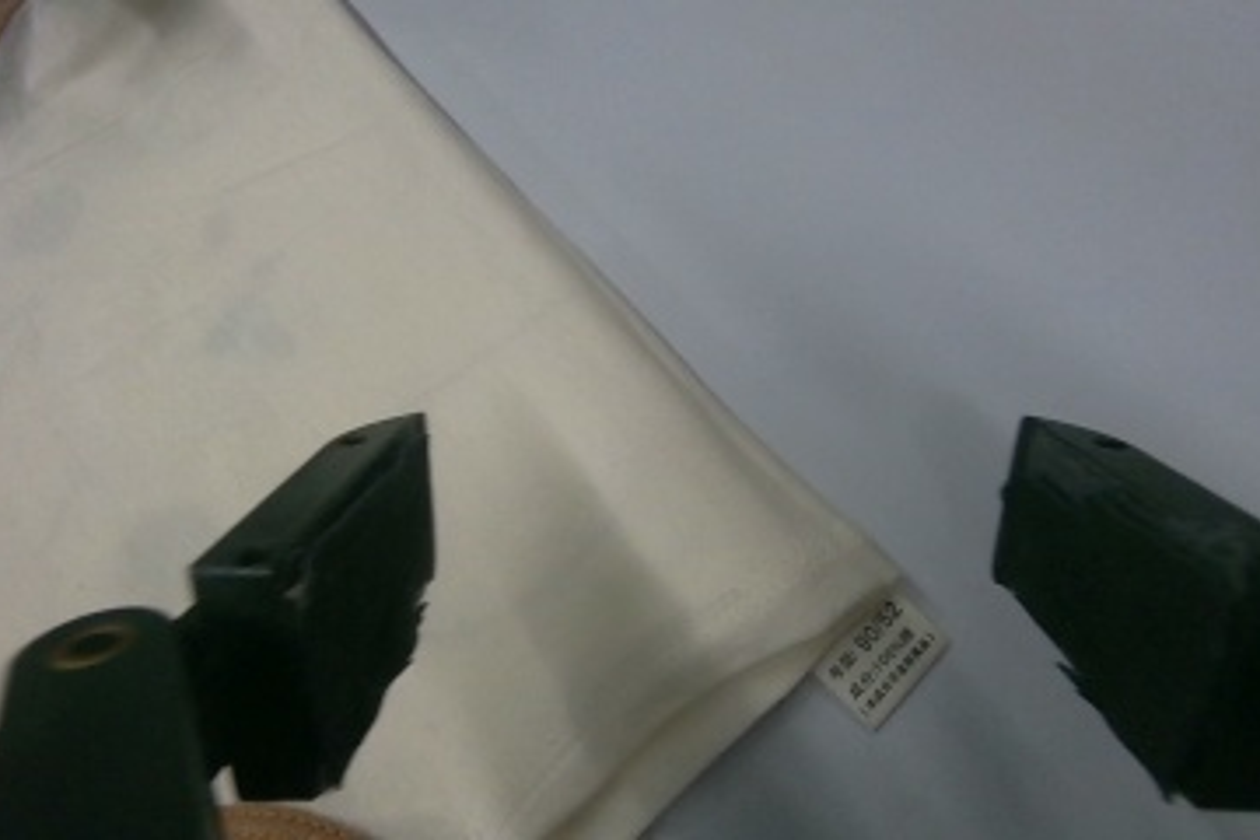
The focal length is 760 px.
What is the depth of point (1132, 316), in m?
0.141
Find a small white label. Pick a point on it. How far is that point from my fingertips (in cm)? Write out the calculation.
Where the fingertips would meet: pixel (699, 463), depth ~ 11.2 cm
Small white label: pixel (883, 663), depth ~ 11.9 cm
Forward = object depth - fingertip depth = 11.9 - 11.2 = 0.7 cm
Right of the fingertips ~ 2.9 cm
Down from the fingertips ~ 3.2 cm
Straight-line distance = sqrt(forward**2 + right**2 + down**2) = sqrt(0.7**2 + 2.9**2 + 3.2**2) = 4.4 cm
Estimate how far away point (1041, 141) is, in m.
0.163
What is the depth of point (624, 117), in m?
0.183
